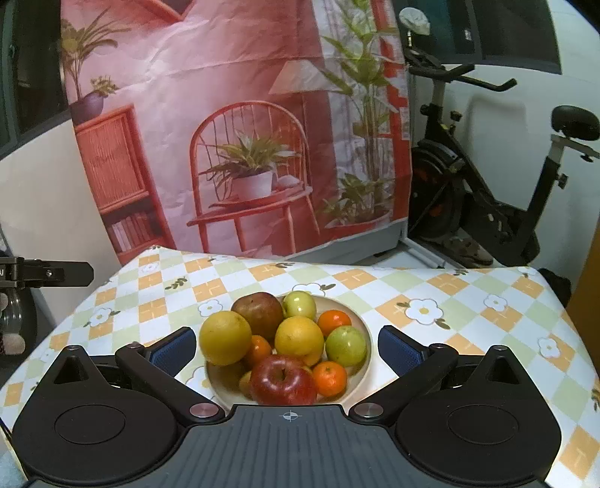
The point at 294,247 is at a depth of 43.2 in.
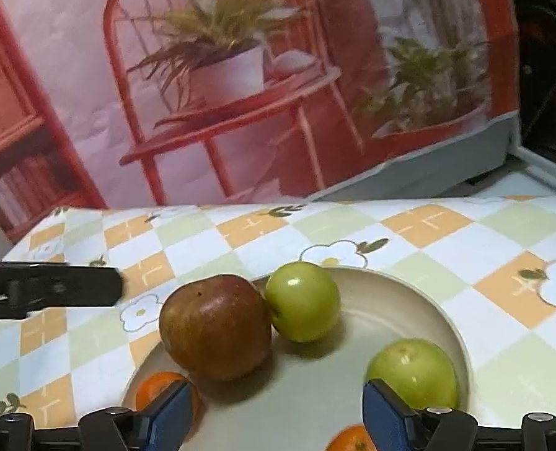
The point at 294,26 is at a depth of 32.9 in.
